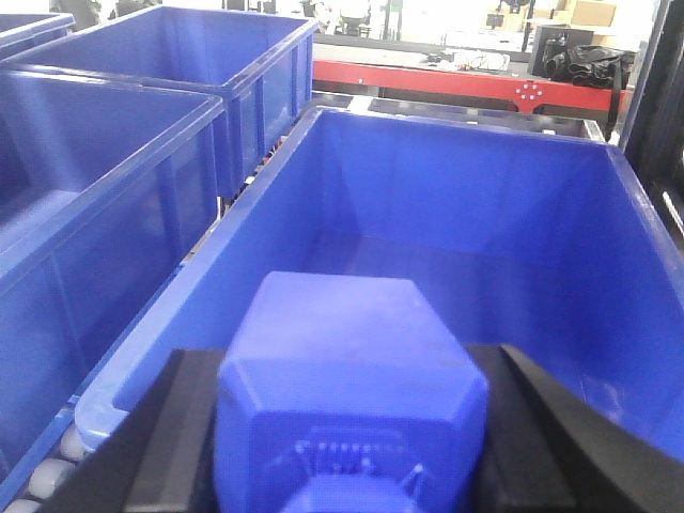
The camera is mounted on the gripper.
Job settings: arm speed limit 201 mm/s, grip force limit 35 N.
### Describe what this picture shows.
A blurry blue gripper part with dark pieces on either side is in the foreground, in front of open, empty-looking blue bins, with a red beam and cardboard boxes in the background.

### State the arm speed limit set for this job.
The arm speed limit is 201 mm/s.

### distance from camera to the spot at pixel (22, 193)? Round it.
Approximately 76 cm.

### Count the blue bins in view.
There are three blue bins in view.

